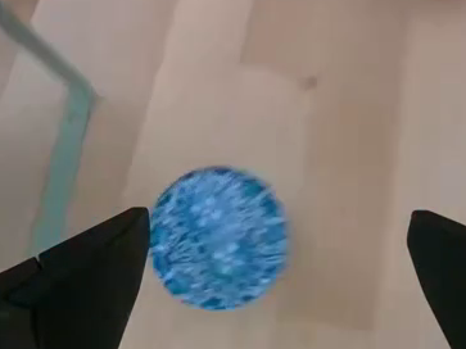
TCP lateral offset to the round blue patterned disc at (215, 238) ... 2 centimetres to the left
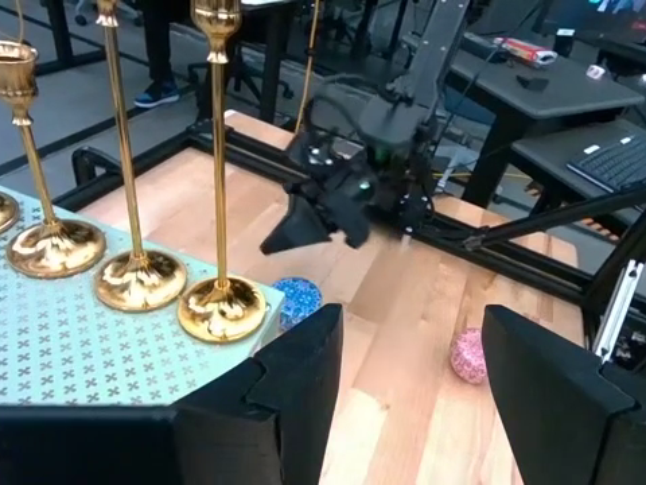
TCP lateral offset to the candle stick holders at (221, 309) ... 13 centimetres to the left
